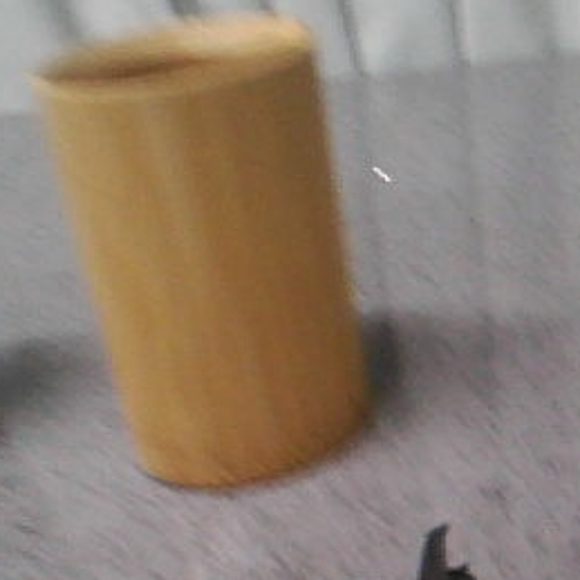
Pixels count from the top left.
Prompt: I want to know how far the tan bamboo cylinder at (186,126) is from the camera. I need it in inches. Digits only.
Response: 11.3

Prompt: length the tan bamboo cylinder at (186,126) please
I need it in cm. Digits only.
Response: 14.5

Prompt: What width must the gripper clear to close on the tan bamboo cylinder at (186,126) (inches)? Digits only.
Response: 2.9

